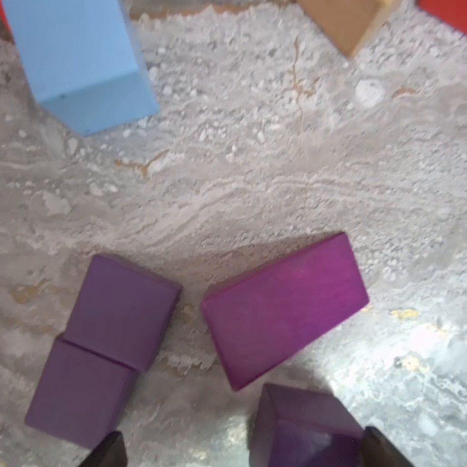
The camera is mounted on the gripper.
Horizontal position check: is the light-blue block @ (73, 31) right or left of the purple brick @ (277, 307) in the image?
left

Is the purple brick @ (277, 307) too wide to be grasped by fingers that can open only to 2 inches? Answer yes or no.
no

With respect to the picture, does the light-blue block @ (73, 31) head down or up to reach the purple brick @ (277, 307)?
down

